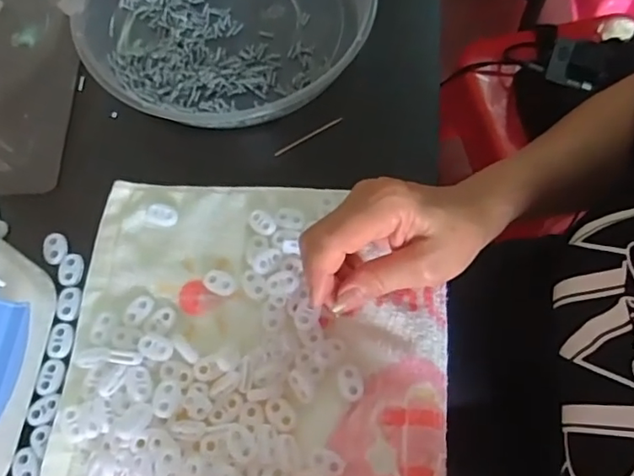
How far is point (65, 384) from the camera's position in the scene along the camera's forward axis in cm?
37.3

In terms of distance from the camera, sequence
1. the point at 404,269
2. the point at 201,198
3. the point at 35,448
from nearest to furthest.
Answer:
the point at 404,269
the point at 35,448
the point at 201,198

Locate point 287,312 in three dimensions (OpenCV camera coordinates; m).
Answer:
(-0.019, 0.049, 0.374)

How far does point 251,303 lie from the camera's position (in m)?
0.382

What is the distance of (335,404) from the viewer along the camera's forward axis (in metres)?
0.354

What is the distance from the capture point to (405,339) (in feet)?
1.199

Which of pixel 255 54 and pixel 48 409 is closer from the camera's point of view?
pixel 48 409

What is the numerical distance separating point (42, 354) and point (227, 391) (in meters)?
0.125

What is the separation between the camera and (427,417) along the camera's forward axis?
34.9cm

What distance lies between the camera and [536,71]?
2.414ft

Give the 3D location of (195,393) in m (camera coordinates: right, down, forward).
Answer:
(-0.074, 0.095, 0.358)

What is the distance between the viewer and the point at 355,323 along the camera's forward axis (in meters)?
0.373

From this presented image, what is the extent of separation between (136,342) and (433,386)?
19.2 centimetres

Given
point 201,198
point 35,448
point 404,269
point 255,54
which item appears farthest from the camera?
point 255,54

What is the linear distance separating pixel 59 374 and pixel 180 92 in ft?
0.719

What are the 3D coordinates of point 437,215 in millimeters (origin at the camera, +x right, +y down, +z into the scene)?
(70, -13, 322)

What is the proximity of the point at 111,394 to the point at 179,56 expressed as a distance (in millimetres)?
261

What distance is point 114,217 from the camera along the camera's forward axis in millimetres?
414

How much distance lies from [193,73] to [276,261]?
6.93 inches

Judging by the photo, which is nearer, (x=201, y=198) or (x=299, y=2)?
(x=201, y=198)

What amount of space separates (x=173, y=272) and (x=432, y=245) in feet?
0.583

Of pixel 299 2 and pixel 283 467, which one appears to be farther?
pixel 299 2

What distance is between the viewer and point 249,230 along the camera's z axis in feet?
1.296
